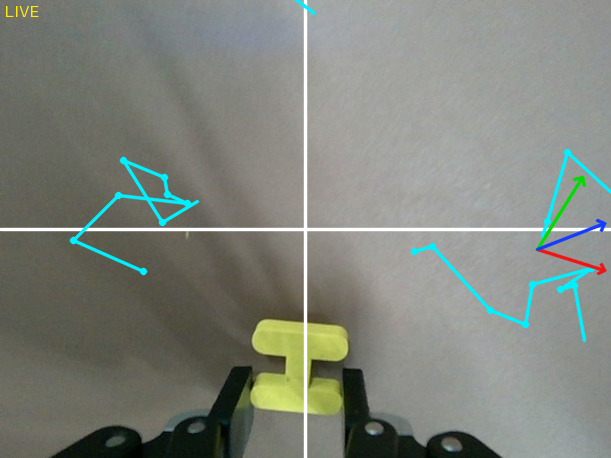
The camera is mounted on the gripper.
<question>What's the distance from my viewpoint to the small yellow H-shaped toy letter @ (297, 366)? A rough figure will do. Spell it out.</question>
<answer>Fourteen centimetres.</answer>
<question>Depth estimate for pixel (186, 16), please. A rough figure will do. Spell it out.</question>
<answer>Fourteen centimetres.</answer>
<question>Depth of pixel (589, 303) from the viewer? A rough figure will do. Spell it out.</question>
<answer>Sixteen centimetres.</answer>
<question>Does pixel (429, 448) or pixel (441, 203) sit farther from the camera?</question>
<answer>Pixel (441, 203).</answer>
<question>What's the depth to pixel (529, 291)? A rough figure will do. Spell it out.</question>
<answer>Sixteen centimetres.</answer>
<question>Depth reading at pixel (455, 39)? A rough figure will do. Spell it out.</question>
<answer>Fourteen centimetres.</answer>
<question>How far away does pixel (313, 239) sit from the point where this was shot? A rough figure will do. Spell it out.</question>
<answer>Fifteen centimetres.</answer>
